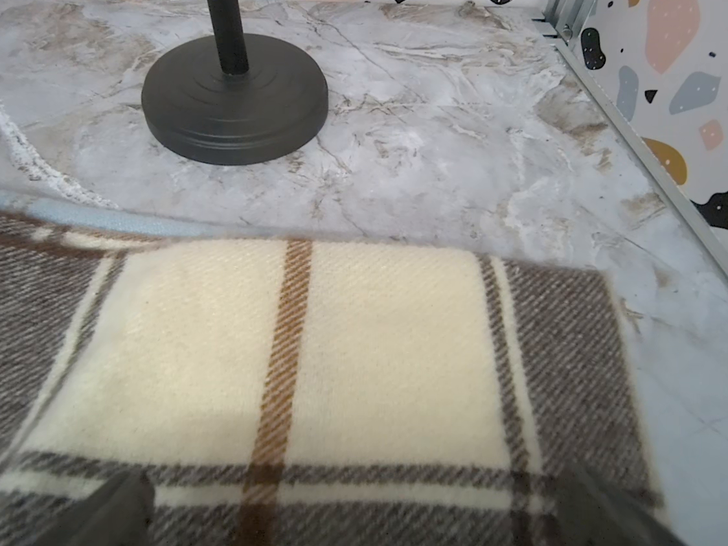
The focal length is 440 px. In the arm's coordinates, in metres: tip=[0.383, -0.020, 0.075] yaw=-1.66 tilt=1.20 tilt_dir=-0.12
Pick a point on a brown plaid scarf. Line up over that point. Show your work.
Brown plaid scarf: at (348, 399)
Where the gripper would land: (356, 510)
Error right in the image ≈ -0.002 m
Error up in the image ≈ 0.025 m
Image right, in the arm's axes = (cos(yaw), sin(yaw)) = (cos(-1.66), sin(-1.66)) = (-0.089, -0.996)
Image up, in the arm's axes = (-sin(yaw), cos(yaw)) = (0.996, -0.089)
Move = error right × image right + error up × image up = -0.002 × (-0.089, -0.996) + 0.025 × (0.996, -0.089) = (0.025, 0.000) m
Goal = tip + move = (0.383, -0.020) + (0.025, 0.000) = (0.408, -0.020) m
Length of the move = √(0.025² + 0.000²) = 0.025 m
Lined up to begin with (within 0.02 m)? 0.025 ≥ 0.02, so no
